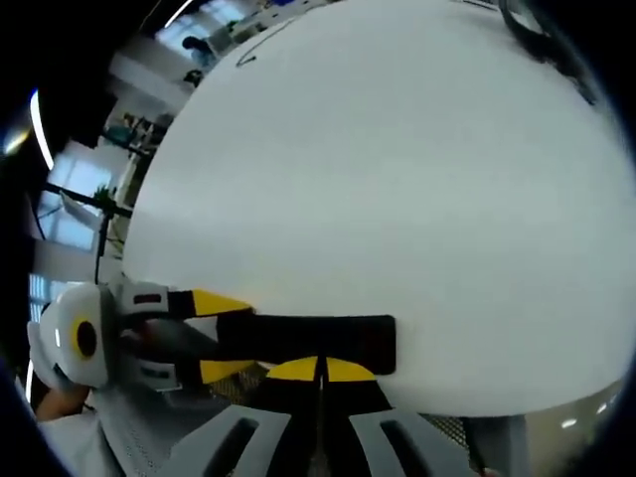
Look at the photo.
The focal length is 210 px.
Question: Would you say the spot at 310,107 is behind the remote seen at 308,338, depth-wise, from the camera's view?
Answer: Yes

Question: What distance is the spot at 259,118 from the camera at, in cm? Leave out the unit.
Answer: 24.1

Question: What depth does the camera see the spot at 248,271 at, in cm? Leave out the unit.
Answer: 18.7

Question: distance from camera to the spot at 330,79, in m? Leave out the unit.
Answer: 0.200

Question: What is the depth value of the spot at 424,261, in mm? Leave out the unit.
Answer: 124

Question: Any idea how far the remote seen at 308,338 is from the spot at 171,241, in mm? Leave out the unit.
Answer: 289

